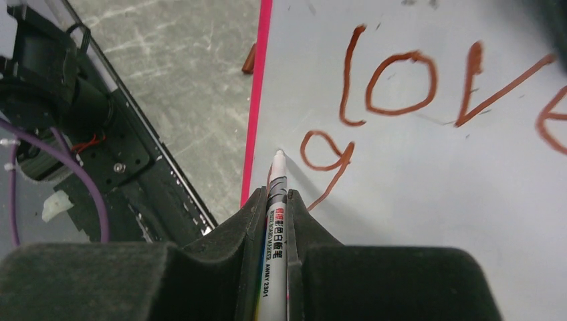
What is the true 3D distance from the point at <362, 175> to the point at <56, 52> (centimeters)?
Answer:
Approximately 28.2 cm.
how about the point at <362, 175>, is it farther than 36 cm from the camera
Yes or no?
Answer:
no
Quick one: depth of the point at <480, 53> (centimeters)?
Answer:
Roughly 12.8 cm from the viewpoint.
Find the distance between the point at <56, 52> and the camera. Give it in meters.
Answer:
Around 0.254 m.
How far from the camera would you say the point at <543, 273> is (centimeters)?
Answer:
Depth: 19.4 cm.
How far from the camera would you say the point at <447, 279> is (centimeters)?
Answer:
Estimated at 3.2 cm.
